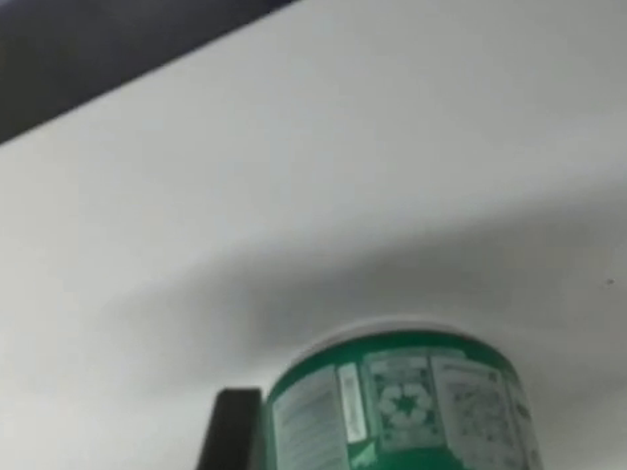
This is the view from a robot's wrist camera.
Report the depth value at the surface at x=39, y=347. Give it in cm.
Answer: Close to 18.8 centimetres.
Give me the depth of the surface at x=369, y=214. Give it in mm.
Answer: I'd say 169 millimetres.
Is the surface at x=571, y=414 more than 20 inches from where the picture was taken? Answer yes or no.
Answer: no
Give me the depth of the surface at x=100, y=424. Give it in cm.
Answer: Its depth is about 20.8 centimetres.
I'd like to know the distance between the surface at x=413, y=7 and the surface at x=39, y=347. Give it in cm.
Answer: Somewhere around 9.8 centimetres.
